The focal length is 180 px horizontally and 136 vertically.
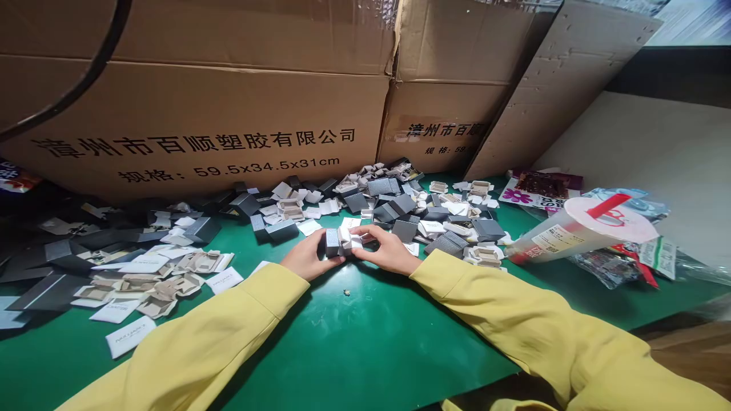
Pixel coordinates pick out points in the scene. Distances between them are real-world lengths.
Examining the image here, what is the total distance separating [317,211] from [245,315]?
0.857 feet

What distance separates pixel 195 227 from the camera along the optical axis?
0.33 metres

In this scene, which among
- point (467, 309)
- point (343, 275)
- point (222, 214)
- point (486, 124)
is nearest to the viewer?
point (467, 309)

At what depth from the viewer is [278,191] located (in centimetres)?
43.0

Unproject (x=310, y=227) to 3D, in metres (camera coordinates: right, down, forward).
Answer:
(-0.116, 0.061, 0.393)

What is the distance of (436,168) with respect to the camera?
21.56 inches

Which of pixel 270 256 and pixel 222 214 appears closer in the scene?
pixel 270 256

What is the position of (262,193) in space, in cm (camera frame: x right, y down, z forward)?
(-24.8, -4.1, 44.3)

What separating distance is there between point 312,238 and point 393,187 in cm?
22.8

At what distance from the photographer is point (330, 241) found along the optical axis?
0.29 metres

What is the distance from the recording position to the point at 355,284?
11.98 inches

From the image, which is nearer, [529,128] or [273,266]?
[273,266]

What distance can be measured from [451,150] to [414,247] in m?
0.39

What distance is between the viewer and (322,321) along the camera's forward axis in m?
0.26

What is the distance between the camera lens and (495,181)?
2.094 ft

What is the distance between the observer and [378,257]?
28.8cm

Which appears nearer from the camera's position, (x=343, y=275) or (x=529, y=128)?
(x=343, y=275)

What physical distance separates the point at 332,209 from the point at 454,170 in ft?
1.35

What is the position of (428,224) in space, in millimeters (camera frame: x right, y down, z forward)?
(127, 48, 365)

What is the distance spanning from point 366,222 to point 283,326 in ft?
0.86

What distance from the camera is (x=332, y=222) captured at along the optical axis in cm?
40.9

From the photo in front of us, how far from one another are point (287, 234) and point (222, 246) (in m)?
0.13

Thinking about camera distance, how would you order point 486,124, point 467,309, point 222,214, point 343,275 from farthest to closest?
1. point 486,124
2. point 222,214
3. point 343,275
4. point 467,309
